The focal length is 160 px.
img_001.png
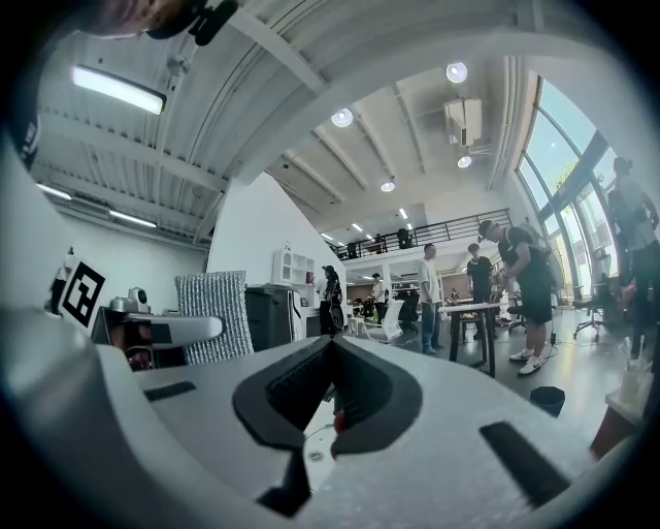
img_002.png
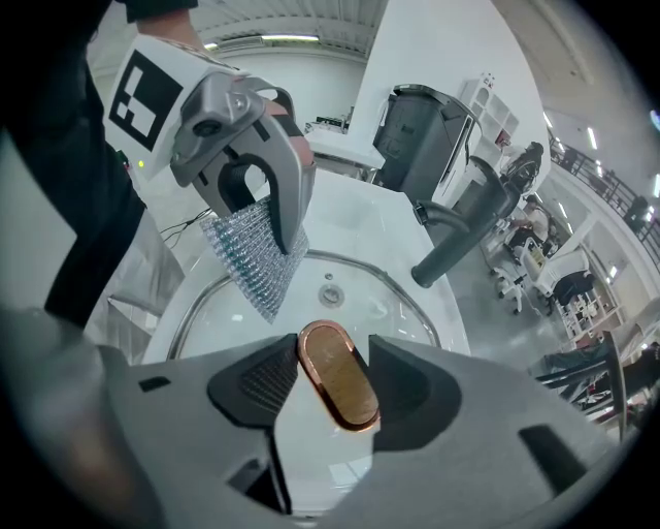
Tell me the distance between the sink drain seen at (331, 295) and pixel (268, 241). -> 11 cm
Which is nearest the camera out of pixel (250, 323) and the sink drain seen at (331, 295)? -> pixel (250, 323)
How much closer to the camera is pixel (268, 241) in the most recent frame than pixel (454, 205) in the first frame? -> 415 cm
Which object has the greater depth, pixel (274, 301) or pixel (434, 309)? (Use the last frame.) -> pixel (434, 309)
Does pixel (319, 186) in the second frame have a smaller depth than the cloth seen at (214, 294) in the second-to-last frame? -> no
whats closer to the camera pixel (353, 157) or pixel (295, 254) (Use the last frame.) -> pixel (295, 254)
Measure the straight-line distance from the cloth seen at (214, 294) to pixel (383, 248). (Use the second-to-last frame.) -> 610 cm
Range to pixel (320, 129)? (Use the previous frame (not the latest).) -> 364 cm
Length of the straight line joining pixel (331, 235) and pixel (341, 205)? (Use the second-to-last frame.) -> 147 cm
